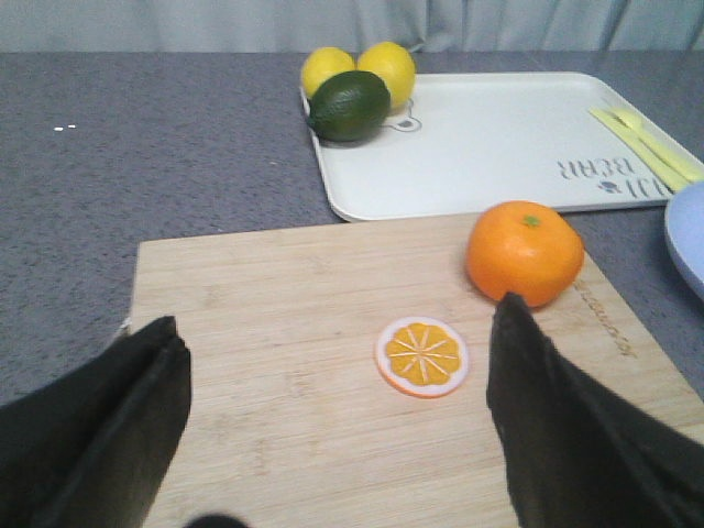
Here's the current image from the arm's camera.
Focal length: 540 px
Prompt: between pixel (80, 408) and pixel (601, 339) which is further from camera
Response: As for pixel (80, 408) and pixel (601, 339), the farther away is pixel (601, 339).

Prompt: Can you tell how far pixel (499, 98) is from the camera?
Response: Pixel (499, 98) has a depth from the camera of 25.2 inches.

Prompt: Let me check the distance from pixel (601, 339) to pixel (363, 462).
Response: The Euclidean distance from pixel (601, 339) to pixel (363, 462) measures 7.1 inches.

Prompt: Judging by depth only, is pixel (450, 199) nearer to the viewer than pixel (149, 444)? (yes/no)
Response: no

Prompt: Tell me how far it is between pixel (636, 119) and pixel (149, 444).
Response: The Euclidean distance from pixel (636, 119) to pixel (149, 444) measures 25.2 inches.

